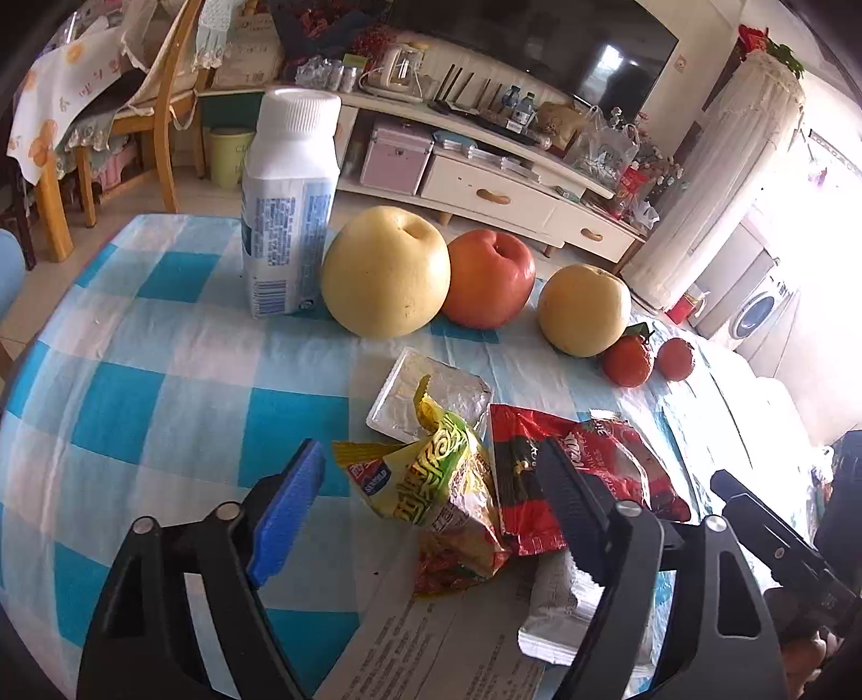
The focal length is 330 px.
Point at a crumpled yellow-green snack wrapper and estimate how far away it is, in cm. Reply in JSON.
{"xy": [436, 484], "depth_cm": 10.8}
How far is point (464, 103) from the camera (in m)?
1.130
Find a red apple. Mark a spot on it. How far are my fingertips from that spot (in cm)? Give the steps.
Where the fingertips would meet: pixel (432, 443), depth ≈ 13.1 cm
Red apple: pixel (490, 277), depth ≈ 20.9 cm
Forward = object depth − fingertip depth = 20.9 − 13.1 = 7.8 cm
Right of the fingertips ≈ 3.7 cm
Down from the fingertips ≈ -8.6 cm
Distance = √(forward² + right² + down²) = √(7.8² + 3.7² + (-8.6)²) = 12.2 cm
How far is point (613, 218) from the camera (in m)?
1.303
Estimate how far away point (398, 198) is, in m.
1.129
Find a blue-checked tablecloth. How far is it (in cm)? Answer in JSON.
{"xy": [161, 388], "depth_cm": 13.5}
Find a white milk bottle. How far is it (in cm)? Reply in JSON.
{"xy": [291, 204], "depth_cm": 13.6}
